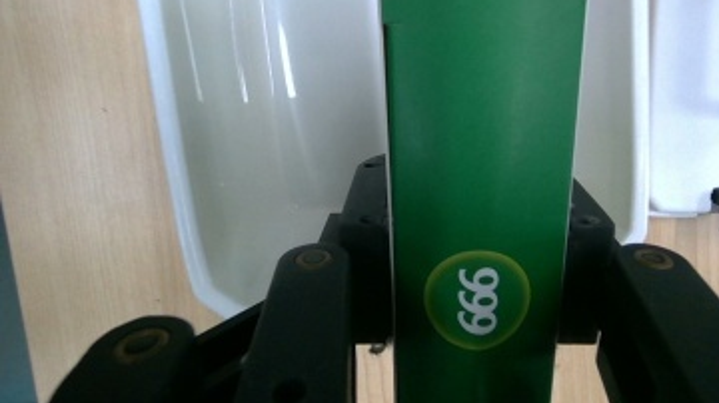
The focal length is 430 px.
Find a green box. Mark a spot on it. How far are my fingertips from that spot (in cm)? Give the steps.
Where the fingertips would meet: pixel (456, 200), depth ≈ 11.2 cm
Green box: pixel (484, 32), depth ≈ 6.3 cm
Ahead = object depth − fingertip depth = 6.3 − 11.2 = -4.9 cm
Right of the fingertips ≈ 0.0 cm
Down from the fingertips ≈ -2.8 cm
Distance = √(ahead² + right² + down²) = √((-4.9)² + 0.0² + (-2.8)²) = 5.6 cm
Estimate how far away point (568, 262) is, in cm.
8.0
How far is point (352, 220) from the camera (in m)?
0.083
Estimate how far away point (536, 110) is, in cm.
6.7
